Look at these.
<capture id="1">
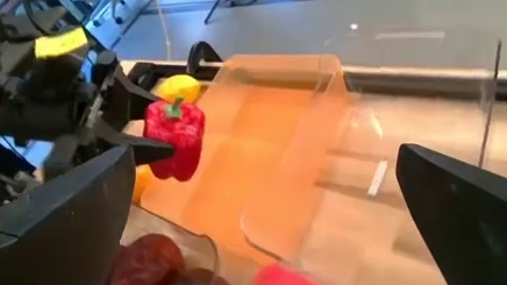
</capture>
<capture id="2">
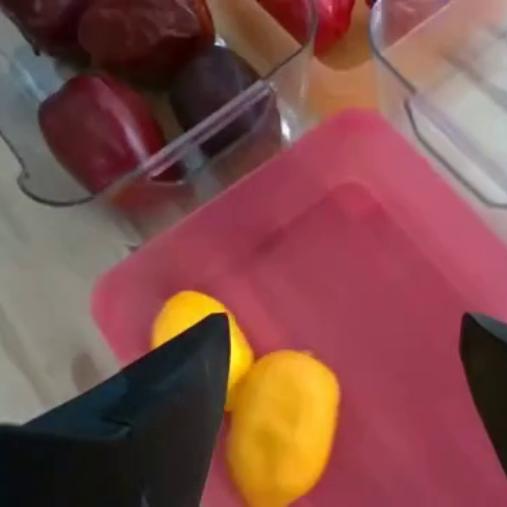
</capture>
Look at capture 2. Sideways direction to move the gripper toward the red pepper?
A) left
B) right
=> A) left
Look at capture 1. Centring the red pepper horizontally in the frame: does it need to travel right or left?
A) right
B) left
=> A) right
